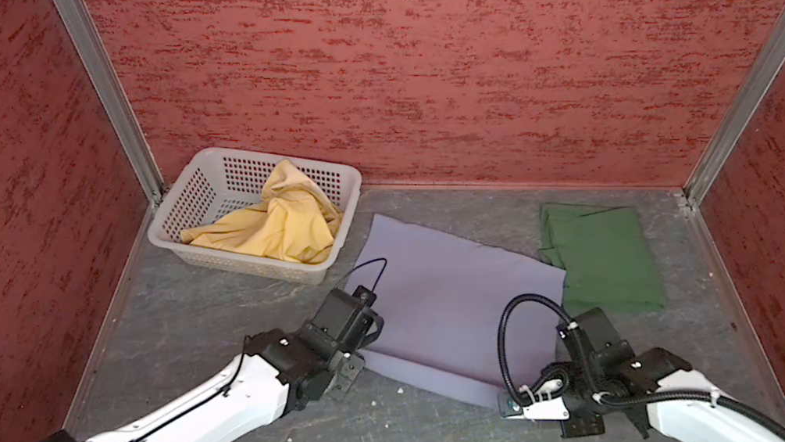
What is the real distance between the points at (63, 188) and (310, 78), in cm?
46.5
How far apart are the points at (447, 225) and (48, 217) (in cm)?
71.9
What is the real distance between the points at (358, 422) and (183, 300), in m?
0.416
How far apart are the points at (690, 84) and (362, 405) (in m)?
0.856
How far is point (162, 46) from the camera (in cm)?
102.2
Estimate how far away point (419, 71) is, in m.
1.050
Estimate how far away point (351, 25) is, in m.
0.982
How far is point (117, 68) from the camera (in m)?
1.060
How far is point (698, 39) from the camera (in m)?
1.011
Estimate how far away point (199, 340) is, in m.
0.998
